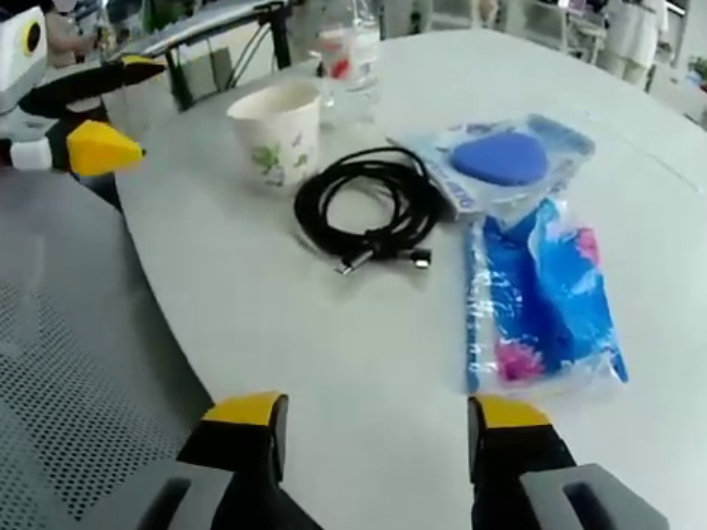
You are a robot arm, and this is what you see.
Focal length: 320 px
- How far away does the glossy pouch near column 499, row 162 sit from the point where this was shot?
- The depth is 26.5 cm.
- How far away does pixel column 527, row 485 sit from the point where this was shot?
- The depth is 5.3 cm.
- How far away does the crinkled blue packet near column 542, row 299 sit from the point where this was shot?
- The depth is 16.4 cm.
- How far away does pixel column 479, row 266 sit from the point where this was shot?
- The depth is 20.0 cm.
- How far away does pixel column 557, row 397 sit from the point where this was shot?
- The depth is 14.5 cm.
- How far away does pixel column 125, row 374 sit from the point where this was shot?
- The depth is 16.7 cm.
